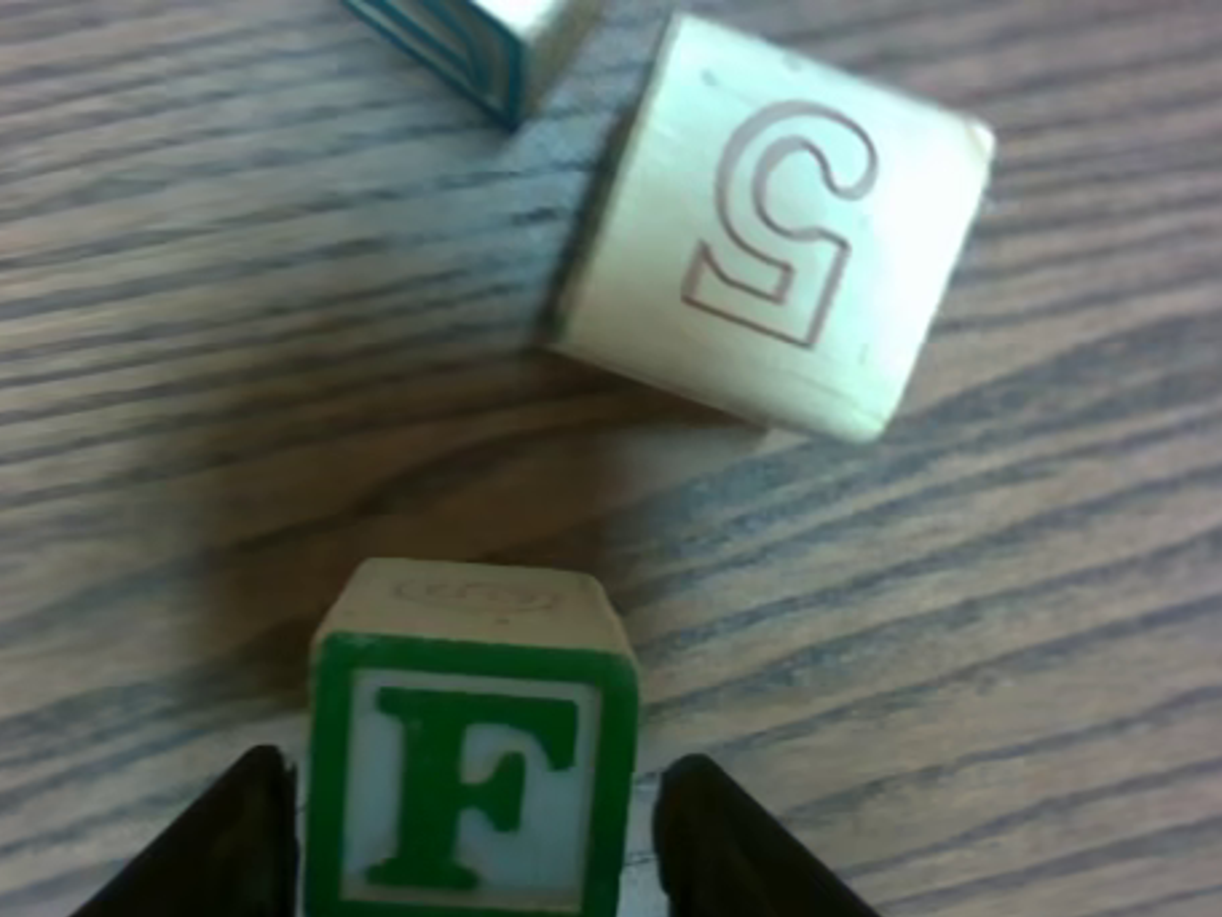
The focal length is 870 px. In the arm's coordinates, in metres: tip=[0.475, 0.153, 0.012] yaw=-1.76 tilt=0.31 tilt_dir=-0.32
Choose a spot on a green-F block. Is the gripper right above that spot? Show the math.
Green-F block: at (470, 765)
Where the gripper would land: (499, 798)
Error right in the picture ~ -0.003 m
Error up in the picture ~ 0.011 m
Picture right, in the arm's axes = (cos(yaw), sin(yaw)) = (cos(-1.76), sin(-1.76)) = (-0.188, -0.982)
Picture up, in the arm's axes = (-sin(yaw), cos(yaw)) = (0.982, -0.188)
Move = error right * picture right + error up * picture up = -0.003 * (-0.188, -0.982) + 0.011 * (0.982, -0.188) = (0.011, 0.001) m
Target = tip + move = (0.475, 0.153) + (0.011, 0.001) = (0.486, 0.154) m
Length of the move = sqrt(0.011**2 + 0.001**2) = 0.011 m
Lined up (within 0.02 m)? 0.011 < 0.02, so yes
